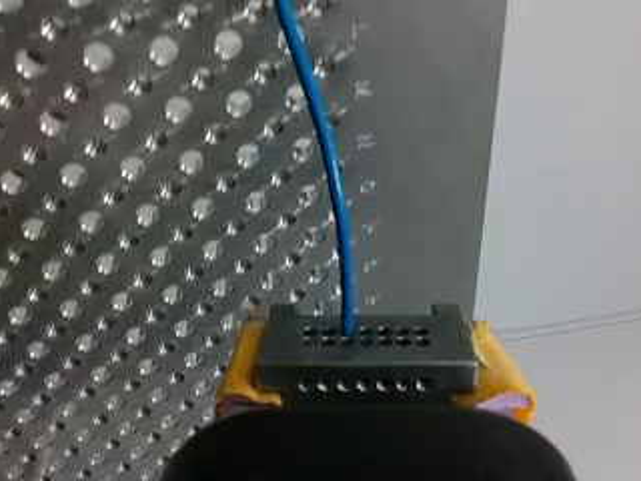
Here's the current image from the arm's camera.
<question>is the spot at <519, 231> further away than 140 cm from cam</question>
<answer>Nope.</answer>
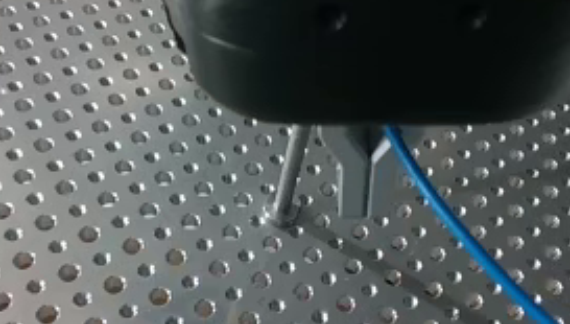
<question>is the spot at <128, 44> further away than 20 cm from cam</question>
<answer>Yep.</answer>
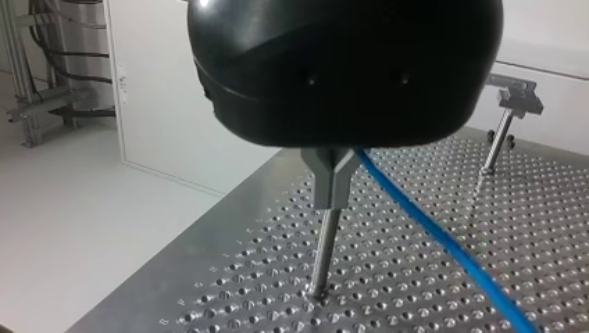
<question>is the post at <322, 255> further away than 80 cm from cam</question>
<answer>Nope.</answer>
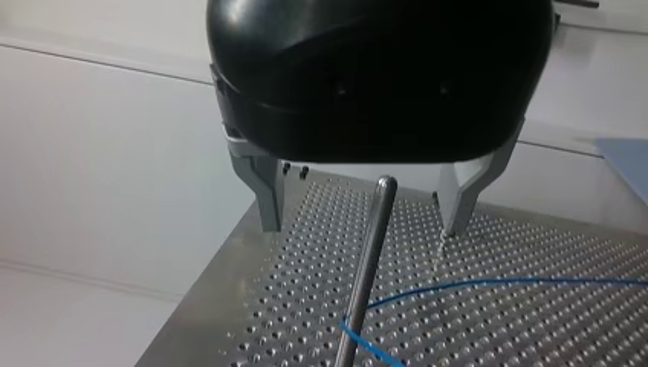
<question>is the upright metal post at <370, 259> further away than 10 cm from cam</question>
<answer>Yep.</answer>
